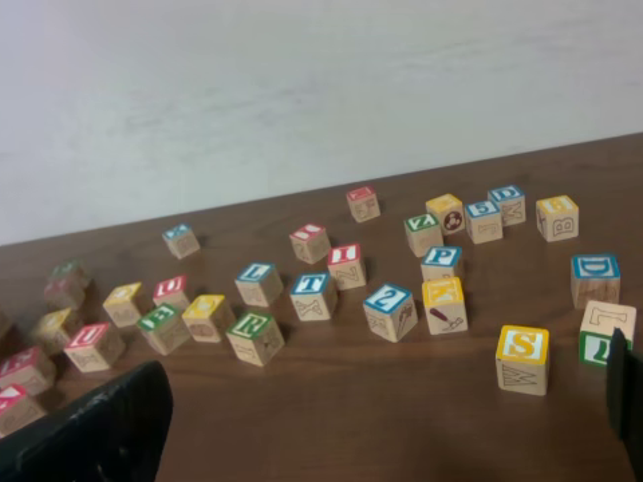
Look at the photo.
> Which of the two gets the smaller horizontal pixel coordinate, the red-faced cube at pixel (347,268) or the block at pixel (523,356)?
the red-faced cube
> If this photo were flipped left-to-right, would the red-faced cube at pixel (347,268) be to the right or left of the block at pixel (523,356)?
right
